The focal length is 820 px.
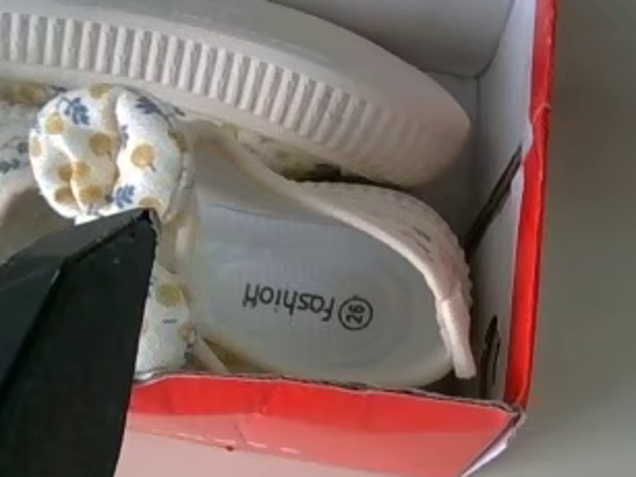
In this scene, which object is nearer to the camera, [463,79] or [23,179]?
[23,179]

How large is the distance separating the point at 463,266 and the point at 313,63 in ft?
0.213

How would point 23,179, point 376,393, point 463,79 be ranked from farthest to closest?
point 463,79, point 23,179, point 376,393

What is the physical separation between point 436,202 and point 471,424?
0.101 m

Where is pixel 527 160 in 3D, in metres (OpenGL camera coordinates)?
(0.049, 0.018, -0.187)

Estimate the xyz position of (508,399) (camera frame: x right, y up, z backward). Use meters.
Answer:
(0.037, -0.032, -0.160)

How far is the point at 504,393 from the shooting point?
0.168 meters

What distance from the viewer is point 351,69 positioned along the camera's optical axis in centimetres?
21.2

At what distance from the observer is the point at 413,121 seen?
0.714 feet

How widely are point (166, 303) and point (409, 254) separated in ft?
0.196

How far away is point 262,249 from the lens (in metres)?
0.219

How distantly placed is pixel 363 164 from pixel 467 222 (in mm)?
43

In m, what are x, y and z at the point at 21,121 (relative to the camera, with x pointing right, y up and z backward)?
(-0.076, 0.030, -0.213)

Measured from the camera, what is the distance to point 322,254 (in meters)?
0.218

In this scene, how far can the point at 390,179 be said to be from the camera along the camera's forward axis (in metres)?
0.227

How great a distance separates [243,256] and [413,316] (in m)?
0.048

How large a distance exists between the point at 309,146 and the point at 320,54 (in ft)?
0.079

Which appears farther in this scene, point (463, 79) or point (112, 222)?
point (463, 79)

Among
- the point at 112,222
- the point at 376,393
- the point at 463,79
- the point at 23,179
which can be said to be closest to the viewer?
the point at 112,222

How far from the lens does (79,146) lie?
16.5 cm

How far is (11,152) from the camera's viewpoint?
207 millimetres

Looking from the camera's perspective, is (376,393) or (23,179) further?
(23,179)

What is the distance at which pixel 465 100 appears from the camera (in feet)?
0.853
